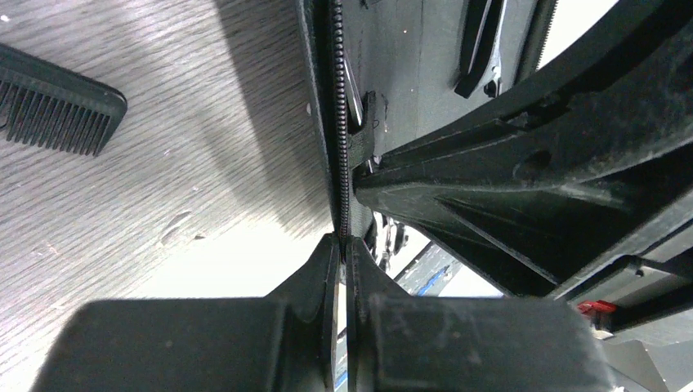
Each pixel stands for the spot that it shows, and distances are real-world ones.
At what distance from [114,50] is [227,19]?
35 mm

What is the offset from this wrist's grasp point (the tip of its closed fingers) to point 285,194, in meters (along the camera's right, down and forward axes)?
(-0.025, -0.019, 0.017)

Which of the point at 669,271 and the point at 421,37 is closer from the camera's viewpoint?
the point at 669,271

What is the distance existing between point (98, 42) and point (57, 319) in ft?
0.295

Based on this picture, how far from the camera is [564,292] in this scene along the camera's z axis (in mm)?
108

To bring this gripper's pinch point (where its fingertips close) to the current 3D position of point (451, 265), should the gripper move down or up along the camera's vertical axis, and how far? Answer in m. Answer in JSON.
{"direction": "down", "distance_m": 0.058}

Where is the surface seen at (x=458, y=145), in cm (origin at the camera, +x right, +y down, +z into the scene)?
(3.7, -1.7, 11.7)

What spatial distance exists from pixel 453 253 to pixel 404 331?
4.51 inches

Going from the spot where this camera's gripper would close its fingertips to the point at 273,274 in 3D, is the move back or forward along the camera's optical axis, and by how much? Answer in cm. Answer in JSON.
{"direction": "forward", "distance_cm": 3.7}

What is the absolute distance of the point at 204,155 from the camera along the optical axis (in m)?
0.127

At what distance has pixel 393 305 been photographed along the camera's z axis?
0.111ft

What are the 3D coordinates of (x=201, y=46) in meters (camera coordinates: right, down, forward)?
(-0.046, -0.047, 0.110)

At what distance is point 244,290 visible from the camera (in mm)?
176

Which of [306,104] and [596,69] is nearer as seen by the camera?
[596,69]

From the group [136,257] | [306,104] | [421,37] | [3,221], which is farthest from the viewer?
[421,37]

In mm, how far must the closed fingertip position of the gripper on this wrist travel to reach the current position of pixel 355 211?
15

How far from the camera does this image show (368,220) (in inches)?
6.92

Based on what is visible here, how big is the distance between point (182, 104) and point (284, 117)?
42mm

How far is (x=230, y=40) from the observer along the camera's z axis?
11.5 cm

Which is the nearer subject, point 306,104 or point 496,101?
point 496,101

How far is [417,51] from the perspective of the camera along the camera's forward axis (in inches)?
6.95

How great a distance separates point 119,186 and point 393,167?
94 millimetres

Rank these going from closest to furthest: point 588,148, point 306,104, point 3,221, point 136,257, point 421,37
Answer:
point 588,148, point 3,221, point 136,257, point 306,104, point 421,37

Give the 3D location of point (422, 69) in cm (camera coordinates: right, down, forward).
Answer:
(4.1, -6.8, 18.7)

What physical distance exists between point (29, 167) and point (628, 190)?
0.475 feet

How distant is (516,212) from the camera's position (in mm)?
113

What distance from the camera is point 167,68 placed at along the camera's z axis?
0.347 feet
